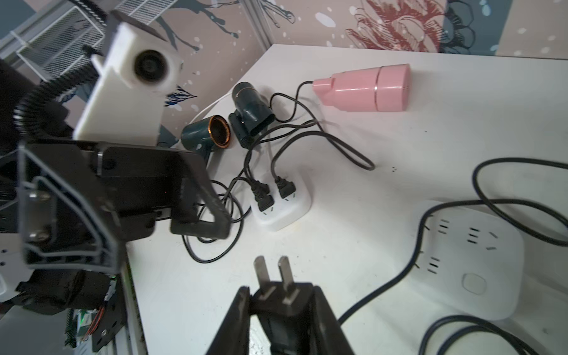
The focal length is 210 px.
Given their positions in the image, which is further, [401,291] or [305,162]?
[305,162]

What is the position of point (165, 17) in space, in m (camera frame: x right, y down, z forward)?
(-0.330, -0.413, 0.578)

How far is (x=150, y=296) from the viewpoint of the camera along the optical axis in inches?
15.83

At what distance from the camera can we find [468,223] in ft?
0.761

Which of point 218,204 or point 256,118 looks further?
point 256,118

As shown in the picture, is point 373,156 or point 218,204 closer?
point 218,204

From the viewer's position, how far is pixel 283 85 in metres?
0.575

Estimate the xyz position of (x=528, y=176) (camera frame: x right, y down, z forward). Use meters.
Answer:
(0.280, -0.001, 0.249)

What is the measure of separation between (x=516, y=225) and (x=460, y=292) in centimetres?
10.0

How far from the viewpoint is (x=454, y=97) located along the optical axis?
34.2cm

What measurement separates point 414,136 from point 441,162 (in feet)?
0.186

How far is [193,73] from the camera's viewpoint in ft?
2.218

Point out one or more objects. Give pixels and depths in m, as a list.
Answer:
- plug [277,320]: 0.079 m
- power strip [470,261]: 0.218 m

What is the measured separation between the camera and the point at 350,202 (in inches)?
12.90

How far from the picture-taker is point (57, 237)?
11.5 centimetres

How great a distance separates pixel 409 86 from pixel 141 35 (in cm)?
38.7

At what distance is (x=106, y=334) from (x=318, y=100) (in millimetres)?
596

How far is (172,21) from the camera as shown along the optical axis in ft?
1.944
